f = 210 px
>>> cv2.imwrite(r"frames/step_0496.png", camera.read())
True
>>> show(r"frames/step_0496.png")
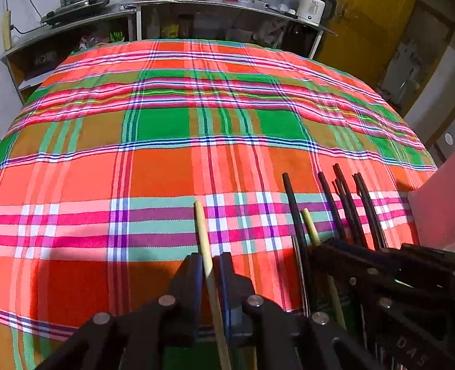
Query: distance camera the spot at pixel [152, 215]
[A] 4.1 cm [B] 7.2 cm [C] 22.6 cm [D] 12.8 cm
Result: D
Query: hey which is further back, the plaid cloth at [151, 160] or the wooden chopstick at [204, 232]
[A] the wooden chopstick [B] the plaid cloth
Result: B
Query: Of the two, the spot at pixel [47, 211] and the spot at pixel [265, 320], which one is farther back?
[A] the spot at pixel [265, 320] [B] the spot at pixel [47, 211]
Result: B
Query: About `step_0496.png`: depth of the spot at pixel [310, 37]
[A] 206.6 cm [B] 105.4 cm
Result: B
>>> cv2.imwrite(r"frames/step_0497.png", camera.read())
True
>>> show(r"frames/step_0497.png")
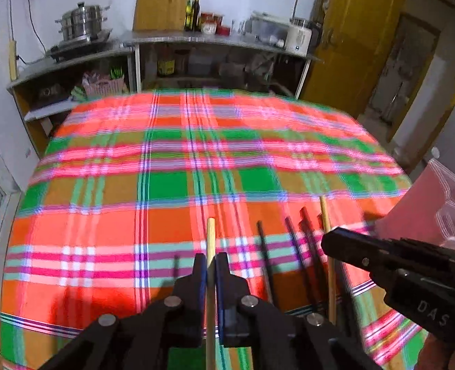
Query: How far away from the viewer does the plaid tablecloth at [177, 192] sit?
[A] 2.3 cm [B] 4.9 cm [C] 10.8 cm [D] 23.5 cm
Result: D
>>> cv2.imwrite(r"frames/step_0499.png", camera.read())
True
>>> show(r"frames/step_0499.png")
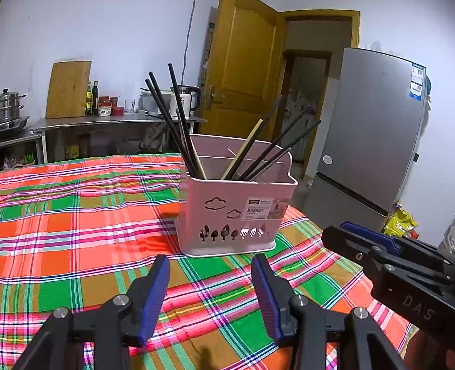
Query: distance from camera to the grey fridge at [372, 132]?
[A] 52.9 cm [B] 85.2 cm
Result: B
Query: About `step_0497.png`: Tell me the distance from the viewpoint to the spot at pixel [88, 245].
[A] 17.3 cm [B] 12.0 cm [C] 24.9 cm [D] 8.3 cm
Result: A
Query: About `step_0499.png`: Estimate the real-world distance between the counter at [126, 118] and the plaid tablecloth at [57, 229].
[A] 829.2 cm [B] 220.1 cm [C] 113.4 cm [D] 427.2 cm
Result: C
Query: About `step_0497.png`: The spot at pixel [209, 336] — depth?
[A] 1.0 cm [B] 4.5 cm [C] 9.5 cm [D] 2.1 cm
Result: C
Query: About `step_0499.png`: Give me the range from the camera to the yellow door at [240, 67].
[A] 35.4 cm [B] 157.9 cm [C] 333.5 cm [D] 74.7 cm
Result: B
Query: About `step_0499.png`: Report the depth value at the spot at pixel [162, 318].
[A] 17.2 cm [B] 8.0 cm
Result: A
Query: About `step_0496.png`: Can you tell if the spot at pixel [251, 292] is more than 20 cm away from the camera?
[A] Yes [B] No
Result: B
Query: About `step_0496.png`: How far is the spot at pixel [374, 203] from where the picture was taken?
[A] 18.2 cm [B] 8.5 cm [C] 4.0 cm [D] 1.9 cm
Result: A
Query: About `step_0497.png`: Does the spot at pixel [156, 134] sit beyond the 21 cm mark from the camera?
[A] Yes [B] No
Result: A
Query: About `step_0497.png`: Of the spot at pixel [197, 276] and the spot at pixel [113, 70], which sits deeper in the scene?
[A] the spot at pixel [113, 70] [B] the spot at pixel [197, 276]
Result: A
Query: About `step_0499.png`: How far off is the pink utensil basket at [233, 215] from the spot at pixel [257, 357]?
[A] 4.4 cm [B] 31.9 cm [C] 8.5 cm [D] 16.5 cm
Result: D
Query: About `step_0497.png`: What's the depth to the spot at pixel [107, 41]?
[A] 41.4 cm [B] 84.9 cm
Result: B
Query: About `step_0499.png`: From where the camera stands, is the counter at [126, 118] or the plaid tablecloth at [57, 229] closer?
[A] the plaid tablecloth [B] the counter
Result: A
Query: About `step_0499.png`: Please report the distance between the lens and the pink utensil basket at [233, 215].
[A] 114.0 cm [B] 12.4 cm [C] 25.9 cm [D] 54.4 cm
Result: C
